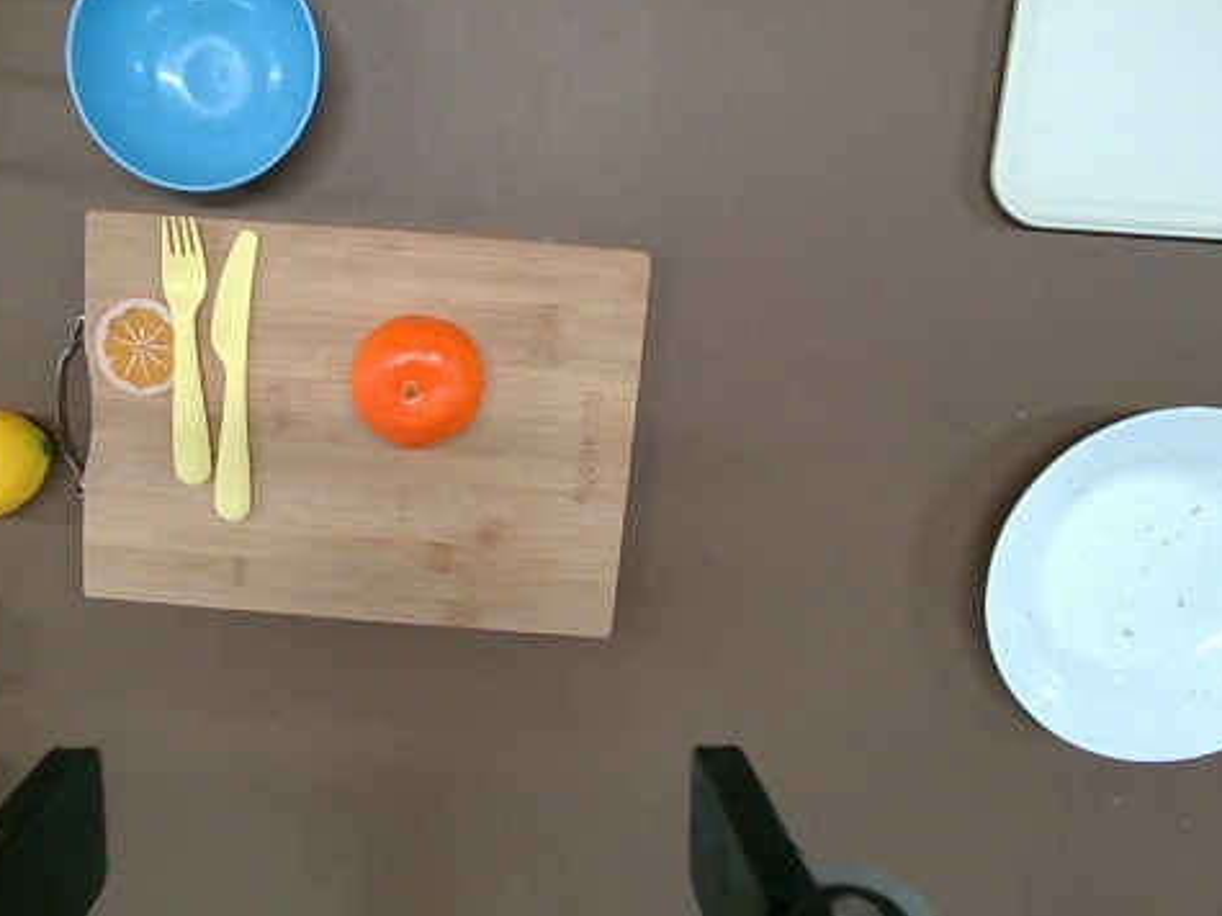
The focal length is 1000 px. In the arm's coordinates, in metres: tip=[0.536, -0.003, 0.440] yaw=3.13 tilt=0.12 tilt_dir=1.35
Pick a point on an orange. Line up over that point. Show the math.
Orange: at (418, 366)
Where the gripper would land: (462, 361)
Offset right in the image ≈ -0.024 m
Offset up in the image ≈ -0.001 m
Image right, in the arm's axes = (cos(yaw), sin(yaw)) = (cos(3.13), sin(3.13)) = (-1.000, 0.012)
Image up, in the arm's axes = (-sin(yaw), cos(yaw)) = (-0.012, -1.000)
Move = offset right · image right + offset up · image up = -0.024 · (-1.000, 0.012) + (-0.001) · (-0.012, -1.000) = (0.024, 0.001) m
Target = tip + move = (0.536, -0.003) + (0.024, 0.001) = (0.560, -0.002) m
Distance to move = √(0.024² + 0.001²) = 0.024 m
Lined up before the move (within 0.02 m)? 0.024 ≥ 0.02, so no
